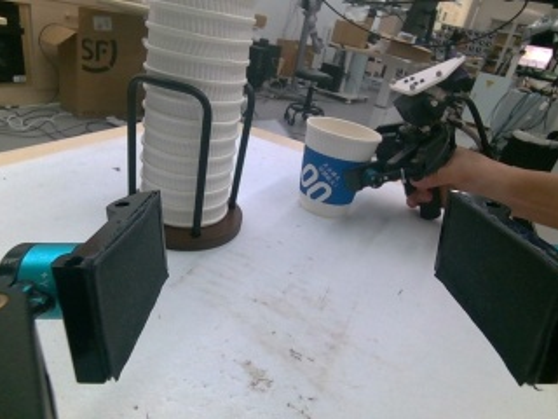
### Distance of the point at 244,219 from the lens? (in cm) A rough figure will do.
Its depth is about 37 cm.

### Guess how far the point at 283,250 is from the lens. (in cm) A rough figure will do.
Roughly 34 cm from the viewpoint.

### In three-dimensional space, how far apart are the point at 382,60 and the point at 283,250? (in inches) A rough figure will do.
Straight line: 95 in.

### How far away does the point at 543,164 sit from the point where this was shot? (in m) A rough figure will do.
2.46 m.

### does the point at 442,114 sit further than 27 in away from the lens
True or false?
False

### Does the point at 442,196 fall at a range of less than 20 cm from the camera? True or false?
False

